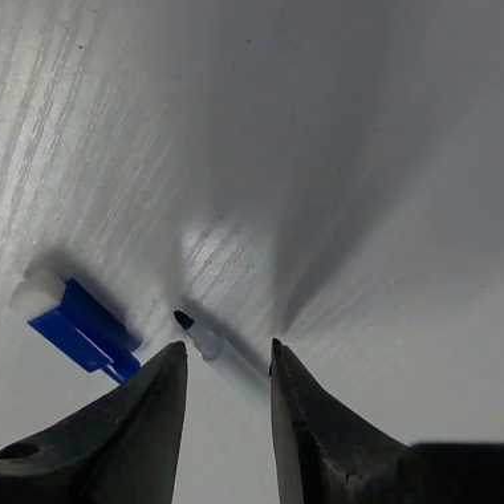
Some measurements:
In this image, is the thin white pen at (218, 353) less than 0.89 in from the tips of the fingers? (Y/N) Y.
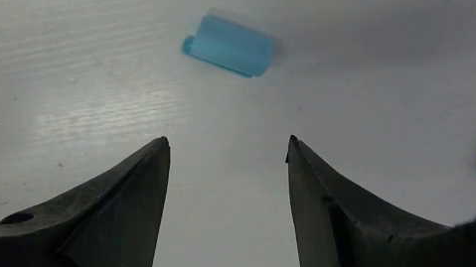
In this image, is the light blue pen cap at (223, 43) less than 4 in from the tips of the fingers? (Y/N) Y.
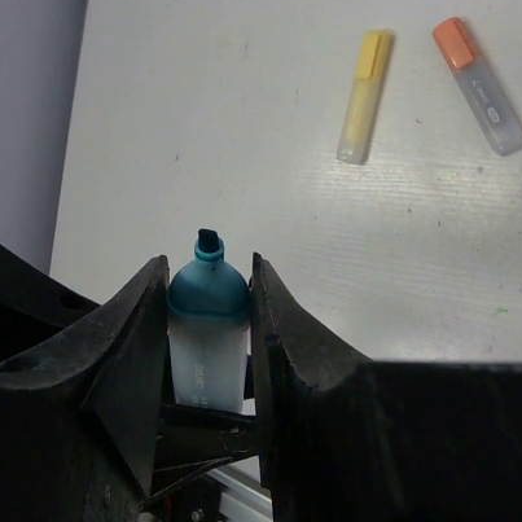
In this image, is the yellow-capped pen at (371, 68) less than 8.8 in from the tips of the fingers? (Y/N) N.
